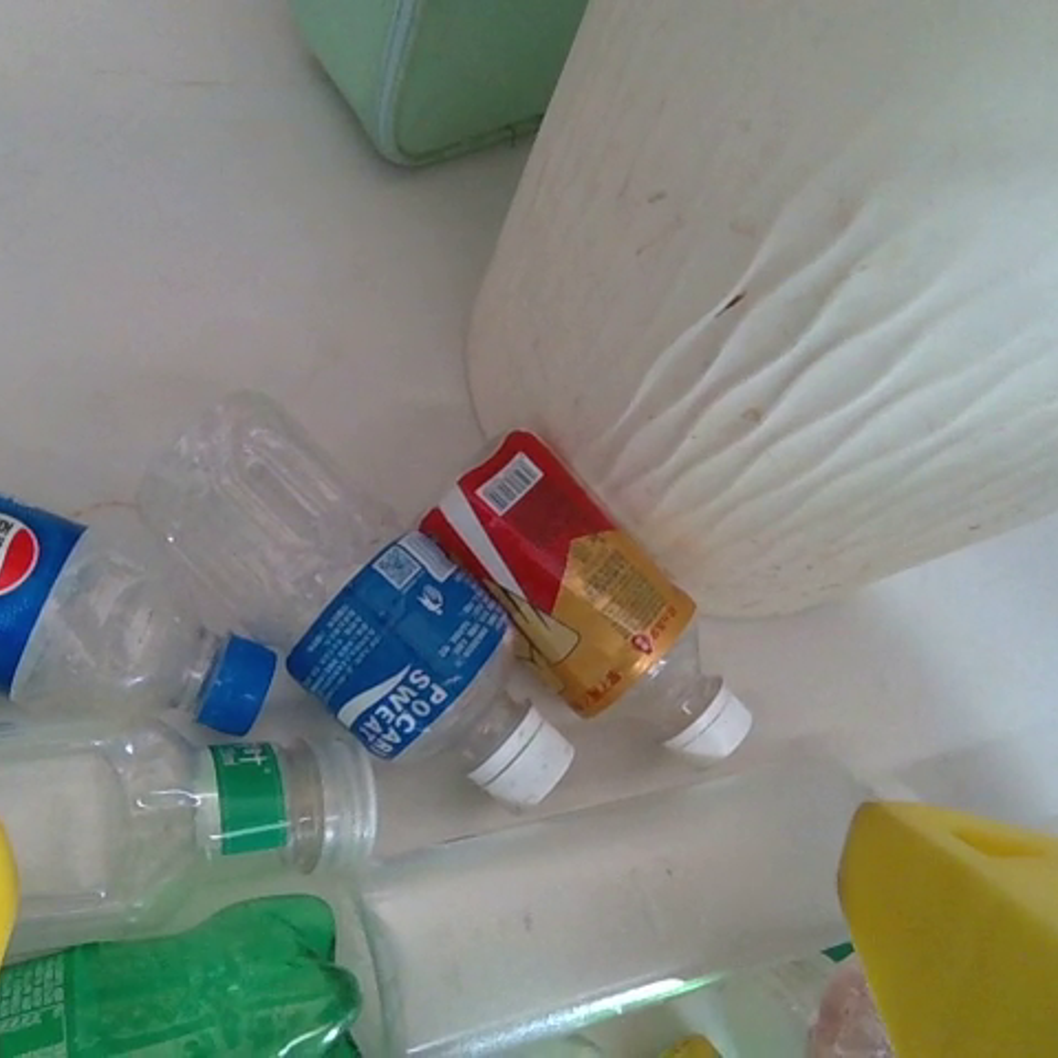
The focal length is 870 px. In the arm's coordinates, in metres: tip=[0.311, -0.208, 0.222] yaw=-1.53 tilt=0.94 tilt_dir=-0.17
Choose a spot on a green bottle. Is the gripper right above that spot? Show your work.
Green bottle: pixel (245, 981)
Spot straight below the gripper: (258, 916)
Error right in the picture: about -0.003 m
Error up in the picture: about -0.016 m
Picture right, in the arm's axes = (cos(yaw), sin(yaw)) = (cos(-1.53), sin(-1.53)) = (0.041, -0.999)
Picture up, in the arm's axes = (-sin(yaw), cos(yaw)) = (0.999, 0.041)
Move = error right * picture right + error up * picture up = -0.003 * (0.041, -0.999) + (-0.016) * (0.999, 0.041) = (-0.016, 0.002) m
Goal = tip + move = (0.311, -0.208) + (-0.016, 0.002) = (0.295, -0.206) m
Distance to move = sqrt((-0.016)^2 + 0.002^2) = 0.016 m
Lined up (within 0.02 m)? 0.016 < 0.02, so yes
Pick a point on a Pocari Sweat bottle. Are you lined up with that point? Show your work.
Pocari Sweat bottle: pixel (382, 627)
Spot straight below the gripper: (258, 916)
Error right in the picture: about 0.029 m
Error up in the picture: about 0.078 m
Picture right, in the arm's axes = (cos(yaw), sin(yaw)) = (cos(-1.53), sin(-1.53)) = (0.041, -0.999)
Picture up, in the arm's axes = (-sin(yaw), cos(yaw)) = (0.999, 0.041)
Move = error right * picture right + error up * picture up = 0.029 * (0.041, -0.999) + 0.078 * (0.999, 0.041) = (0.079, -0.026) m
Goal = tip + move = (0.311, -0.208) + (0.079, -0.026) = (0.390, -0.234) m
Distance to move = sqrt(0.079^2 + (-0.026)^2) = 0.083 m
Lined up (within 0.02 m)? 0.083 >= 0.02, so no
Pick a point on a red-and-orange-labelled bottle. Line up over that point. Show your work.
Red-and-orange-labelled bottle: pixel (609, 629)
Spot straight below the gripper: (258, 916)
Error right in the picture: about 0.107 m
Error up in the picture: about 0.087 m
Picture right, in the arm's axes = (cos(yaw), sin(yaw)) = (cos(-1.53), sin(-1.53)) = (0.041, -0.999)
Picture up, in the arm's axes = (-sin(yaw), cos(yaw)) = (0.999, 0.041)
Move = error right * picture right + error up * picture up = 0.107 * (0.041, -0.999) + 0.087 * (0.999, 0.041) = (0.091, -0.103) m
Goal = tip + move = (0.311, -0.208) + (0.091, -0.103) = (0.402, -0.311) m
Distance to move = sqrt(0.091^2 + (-0.103)^2) = 0.137 m
Lined up before the move (within 0.02 m)? 0.137 >= 0.02, so no
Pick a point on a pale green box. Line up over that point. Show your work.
Pale green box: pixel (446, 78)
Spot straight below the gripper: (258, 916)
Error right in the picture: about 0.052 m
Error up in the picture: about 0.325 m
Picture right, in the arm's axes = (cos(yaw), sin(yaw)) = (cos(-1.53), sin(-1.53)) = (0.041, -0.999)
Picture up, in the arm's axes = (-sin(yaw), cos(yaw)) = (0.999, 0.041)
Move = error right * picture right + error up * picture up = 0.052 * (0.041, -0.999) + 0.325 * (0.999, 0.041) = (0.327, -0.039) m
Goal = tip + move = (0.311, -0.208) + (0.327, -0.039) = (0.638, -0.247) m
Distance to move = sqrt(0.327^2 + (-0.039)^2) = 0.329 m
Lined up before the move (within 0.02 m)? 0.329 >= 0.02, so no
